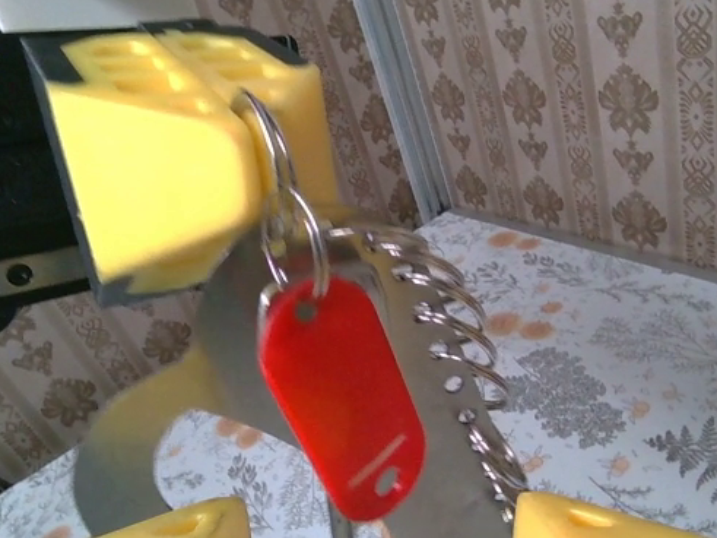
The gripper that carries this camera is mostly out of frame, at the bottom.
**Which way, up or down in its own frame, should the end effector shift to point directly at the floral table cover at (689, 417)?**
down

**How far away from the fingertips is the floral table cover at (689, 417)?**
41.8 centimetres

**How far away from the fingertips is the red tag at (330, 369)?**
2.9 centimetres

